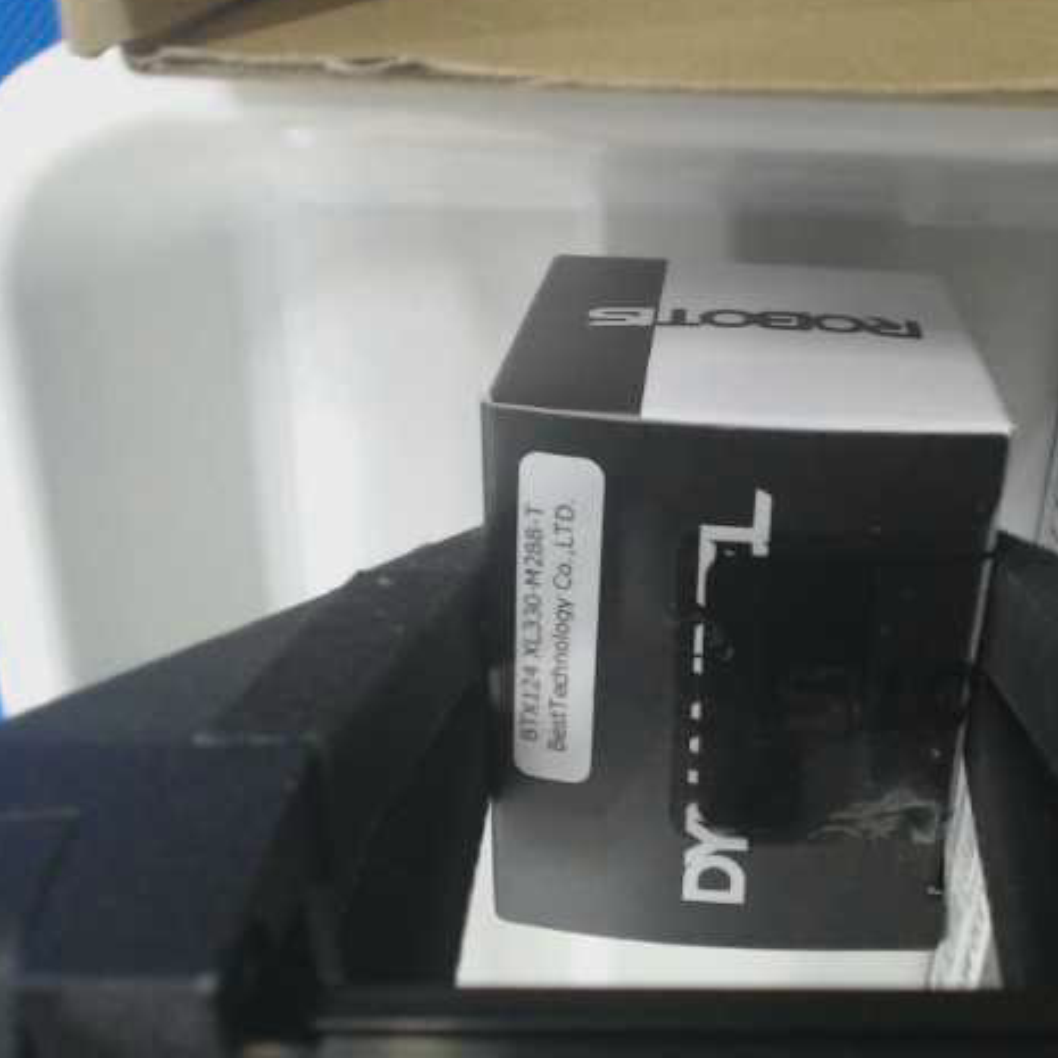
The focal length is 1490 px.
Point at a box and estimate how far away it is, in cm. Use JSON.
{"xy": [742, 460], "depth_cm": 13.0}
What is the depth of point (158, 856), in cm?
8.1
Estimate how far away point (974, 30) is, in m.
0.148
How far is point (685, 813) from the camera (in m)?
0.145
